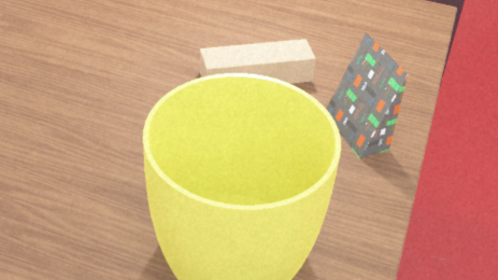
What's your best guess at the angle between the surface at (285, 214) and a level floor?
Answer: about 90°
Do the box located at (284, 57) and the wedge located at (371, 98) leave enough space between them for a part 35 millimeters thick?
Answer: yes
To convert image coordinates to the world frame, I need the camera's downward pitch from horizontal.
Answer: about 43°
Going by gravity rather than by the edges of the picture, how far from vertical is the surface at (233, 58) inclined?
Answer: about 90°
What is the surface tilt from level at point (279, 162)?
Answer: about 82°
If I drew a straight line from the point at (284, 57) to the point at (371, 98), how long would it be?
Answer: about 148 millimeters
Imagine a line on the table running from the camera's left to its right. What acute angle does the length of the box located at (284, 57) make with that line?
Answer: about 13°
